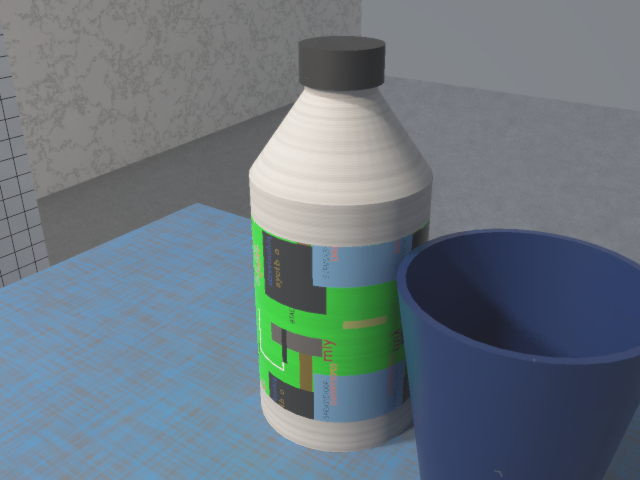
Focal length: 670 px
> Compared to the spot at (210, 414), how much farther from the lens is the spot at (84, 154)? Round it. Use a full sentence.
The distance from the camera to the spot at (84, 154) exceeds that to the spot at (210, 414) by 280 centimeters.
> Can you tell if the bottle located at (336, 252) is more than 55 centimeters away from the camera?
no
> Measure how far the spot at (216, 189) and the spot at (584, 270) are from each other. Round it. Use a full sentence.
A straight line from the spot at (216, 189) to the spot at (584, 270) would be 285 centimeters long.
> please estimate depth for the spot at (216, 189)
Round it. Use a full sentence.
The spot at (216, 189) has a depth from the camera of 302 centimeters.
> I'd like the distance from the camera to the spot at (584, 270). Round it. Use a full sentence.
The photo places the spot at (584, 270) at a depth of 24 centimeters.
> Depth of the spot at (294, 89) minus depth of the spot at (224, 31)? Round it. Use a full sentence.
The extra depth of the spot at (294, 89) over the spot at (224, 31) is 71 centimeters.
